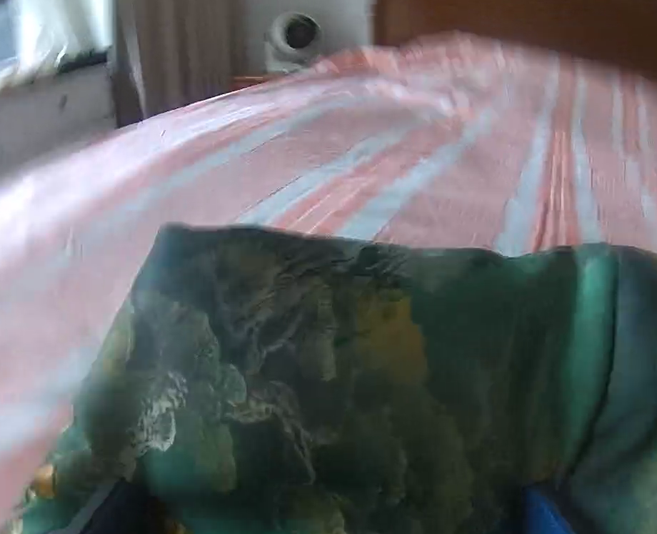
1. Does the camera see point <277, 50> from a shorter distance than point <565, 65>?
No
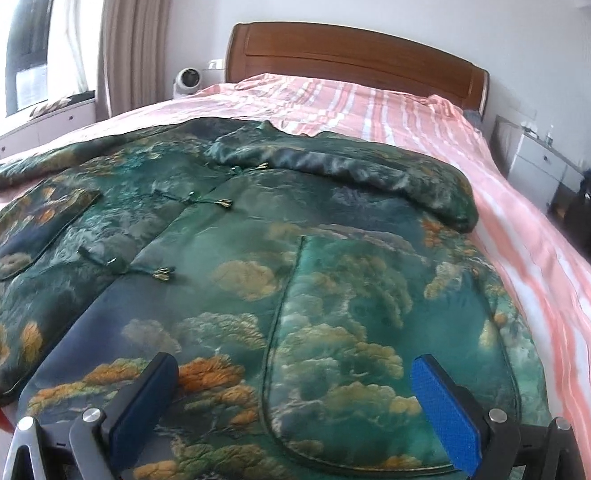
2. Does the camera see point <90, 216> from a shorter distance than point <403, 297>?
No
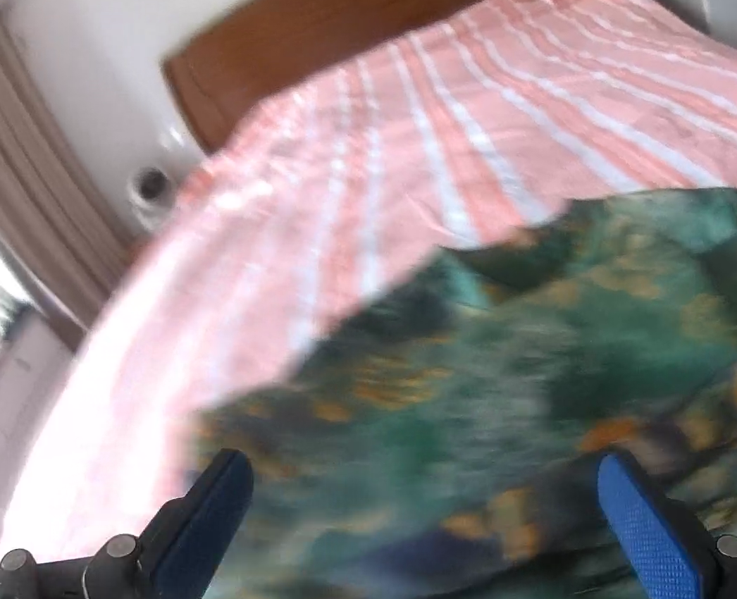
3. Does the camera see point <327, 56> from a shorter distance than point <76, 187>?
Yes
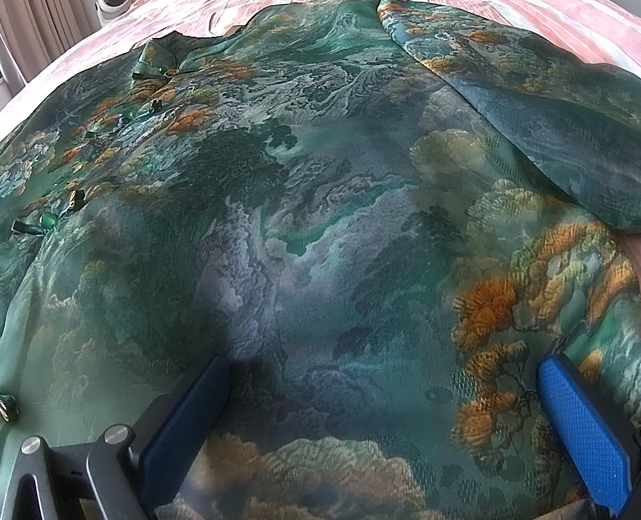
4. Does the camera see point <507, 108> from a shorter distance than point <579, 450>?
No
